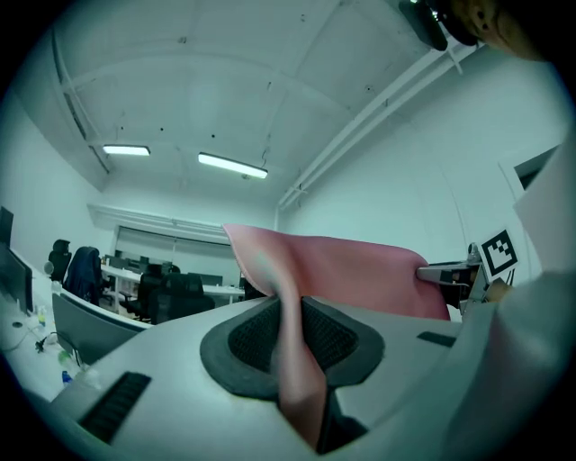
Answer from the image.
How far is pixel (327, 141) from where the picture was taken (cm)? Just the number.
217
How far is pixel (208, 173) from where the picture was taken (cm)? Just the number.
272
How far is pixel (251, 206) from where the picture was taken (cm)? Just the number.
338
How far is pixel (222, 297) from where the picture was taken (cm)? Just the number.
264
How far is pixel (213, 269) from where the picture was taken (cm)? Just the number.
295
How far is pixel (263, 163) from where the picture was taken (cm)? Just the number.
257
